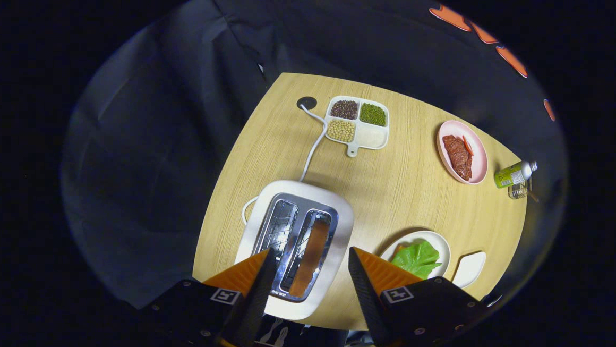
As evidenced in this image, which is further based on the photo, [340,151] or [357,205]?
[340,151]

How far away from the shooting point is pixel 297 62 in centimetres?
63.6

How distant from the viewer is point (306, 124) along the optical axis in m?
0.441

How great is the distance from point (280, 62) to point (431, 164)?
0.793 m

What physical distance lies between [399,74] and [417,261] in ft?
2.097

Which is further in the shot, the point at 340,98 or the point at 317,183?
the point at 340,98

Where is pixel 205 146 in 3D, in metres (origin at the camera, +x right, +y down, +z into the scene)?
(-0.494, -0.152, 0.733)

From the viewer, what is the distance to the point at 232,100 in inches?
28.29

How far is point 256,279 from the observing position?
0.089m

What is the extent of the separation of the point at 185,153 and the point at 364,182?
2.348 ft

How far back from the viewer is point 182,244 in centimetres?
64.5

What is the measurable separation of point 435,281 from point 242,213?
0.399m

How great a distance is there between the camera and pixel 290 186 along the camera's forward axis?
8.56 inches

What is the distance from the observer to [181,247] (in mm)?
635

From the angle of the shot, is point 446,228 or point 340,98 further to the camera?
point 340,98

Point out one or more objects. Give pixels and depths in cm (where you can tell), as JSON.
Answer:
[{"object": "leafy greens", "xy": [417, 259], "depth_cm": 27.0}, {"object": "green-labelled bottle", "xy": [515, 174]}, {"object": "dark round port", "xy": [306, 102], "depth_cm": 46.7}, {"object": "wooden table", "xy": [393, 195], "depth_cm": 35.2}, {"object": "white round plate", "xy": [438, 244], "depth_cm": 28.2}, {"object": "pink plate", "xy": [462, 152]}]

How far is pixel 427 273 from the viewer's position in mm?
259

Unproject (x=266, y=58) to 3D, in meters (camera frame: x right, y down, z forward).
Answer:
(-0.195, -0.610, 0.615)
